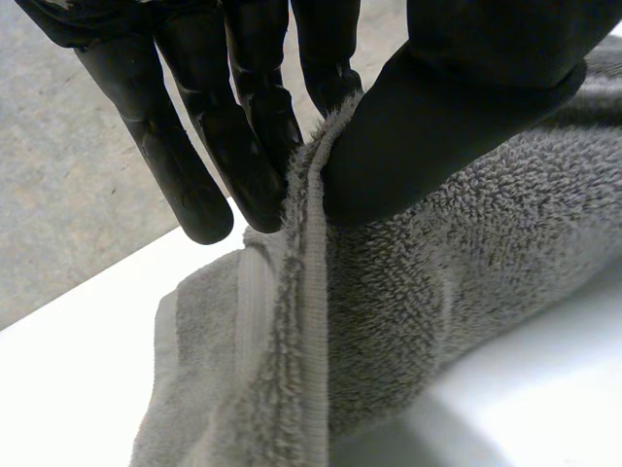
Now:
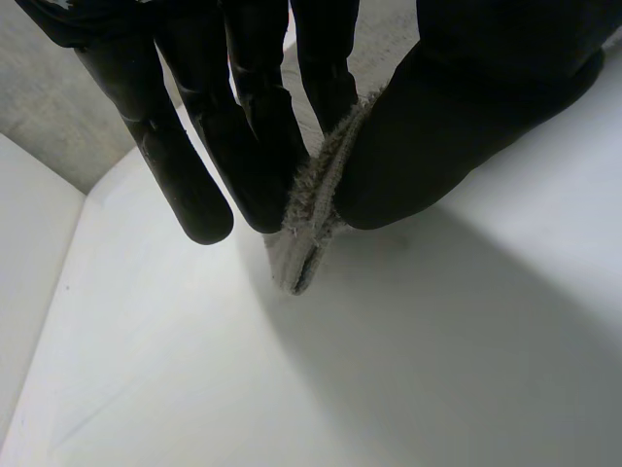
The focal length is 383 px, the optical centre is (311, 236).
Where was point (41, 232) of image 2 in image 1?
out of view
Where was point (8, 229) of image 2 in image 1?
out of view
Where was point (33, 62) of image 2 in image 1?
out of view
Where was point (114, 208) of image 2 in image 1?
out of view
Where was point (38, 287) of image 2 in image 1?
out of view
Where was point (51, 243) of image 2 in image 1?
out of view
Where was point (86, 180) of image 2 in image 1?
out of view
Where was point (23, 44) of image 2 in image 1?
out of view
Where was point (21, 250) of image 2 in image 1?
out of view
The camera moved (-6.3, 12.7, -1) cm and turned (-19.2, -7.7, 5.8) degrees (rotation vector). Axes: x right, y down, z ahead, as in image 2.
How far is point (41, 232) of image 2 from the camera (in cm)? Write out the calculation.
Same point in image 1: out of view, so can't triangulate
Estimated depth ≈ 49.4 cm
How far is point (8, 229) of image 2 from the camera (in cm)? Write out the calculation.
Same point in image 1: out of view, so can't triangulate
Estimated depth ≈ 45.0 cm
